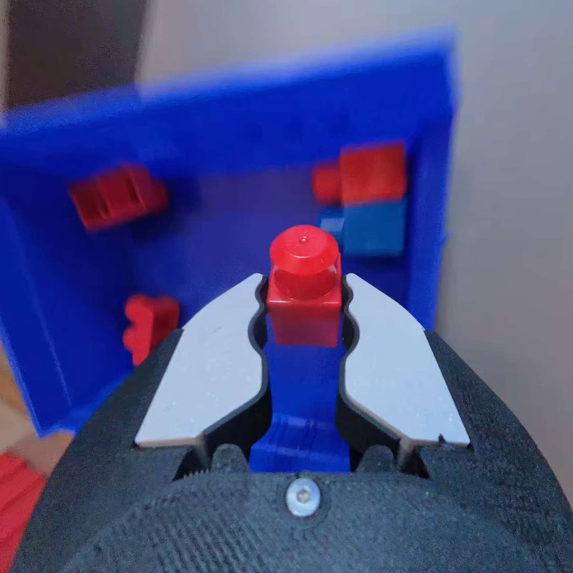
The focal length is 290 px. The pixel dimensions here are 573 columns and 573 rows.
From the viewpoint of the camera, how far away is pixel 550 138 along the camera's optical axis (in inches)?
6.62

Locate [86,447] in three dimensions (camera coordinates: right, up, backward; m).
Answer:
(-0.041, -0.034, -0.062)

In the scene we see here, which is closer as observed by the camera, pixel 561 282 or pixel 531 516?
pixel 531 516

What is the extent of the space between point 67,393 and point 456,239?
0.335 meters

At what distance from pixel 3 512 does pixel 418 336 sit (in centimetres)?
52.6

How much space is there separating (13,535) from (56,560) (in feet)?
1.548

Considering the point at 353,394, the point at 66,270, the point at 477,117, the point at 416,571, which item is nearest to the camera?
the point at 416,571

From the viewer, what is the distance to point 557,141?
0.549 feet

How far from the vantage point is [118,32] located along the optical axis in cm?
23.8

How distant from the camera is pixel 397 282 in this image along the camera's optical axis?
217 mm

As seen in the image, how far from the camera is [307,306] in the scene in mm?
119

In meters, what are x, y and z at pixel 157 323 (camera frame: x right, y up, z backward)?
(-0.114, -0.034, -0.270)

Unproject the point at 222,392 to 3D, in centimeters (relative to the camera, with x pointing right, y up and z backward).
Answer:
(-1.6, -2.7, -7.3)

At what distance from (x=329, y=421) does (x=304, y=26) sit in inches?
10.79

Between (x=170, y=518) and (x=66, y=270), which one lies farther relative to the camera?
(x=66, y=270)

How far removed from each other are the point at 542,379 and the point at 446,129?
194 millimetres

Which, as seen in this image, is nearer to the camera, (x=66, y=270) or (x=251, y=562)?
(x=251, y=562)

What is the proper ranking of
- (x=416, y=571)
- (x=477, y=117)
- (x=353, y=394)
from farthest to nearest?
(x=477, y=117) > (x=353, y=394) > (x=416, y=571)

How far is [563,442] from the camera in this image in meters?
0.207

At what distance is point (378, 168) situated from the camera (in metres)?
0.174

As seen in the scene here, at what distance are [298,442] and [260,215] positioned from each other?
17.5cm

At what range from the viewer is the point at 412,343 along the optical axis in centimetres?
8.6

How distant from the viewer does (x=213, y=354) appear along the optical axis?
8.5 centimetres
